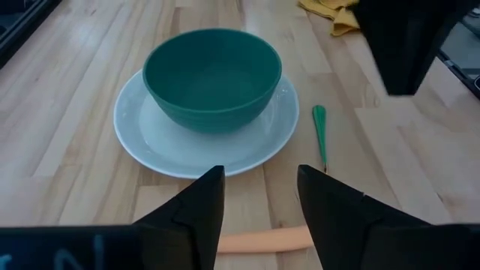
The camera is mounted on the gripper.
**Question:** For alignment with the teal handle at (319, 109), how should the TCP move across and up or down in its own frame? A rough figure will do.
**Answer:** right: 10 cm / down: 2 cm

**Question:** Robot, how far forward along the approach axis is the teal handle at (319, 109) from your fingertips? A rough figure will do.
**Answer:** ~23 cm

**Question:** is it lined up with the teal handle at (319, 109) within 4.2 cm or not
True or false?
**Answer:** false

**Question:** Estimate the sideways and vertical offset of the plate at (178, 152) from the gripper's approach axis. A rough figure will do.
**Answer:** left: 8 cm / down: 6 cm

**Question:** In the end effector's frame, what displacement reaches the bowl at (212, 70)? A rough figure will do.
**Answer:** left: 5 cm / up: 3 cm / forward: 24 cm

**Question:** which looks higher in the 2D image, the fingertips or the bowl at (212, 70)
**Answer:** the bowl at (212, 70)

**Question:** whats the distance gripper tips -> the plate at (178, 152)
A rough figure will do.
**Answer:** ~19 cm

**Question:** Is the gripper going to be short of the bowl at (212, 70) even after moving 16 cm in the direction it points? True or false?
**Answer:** true

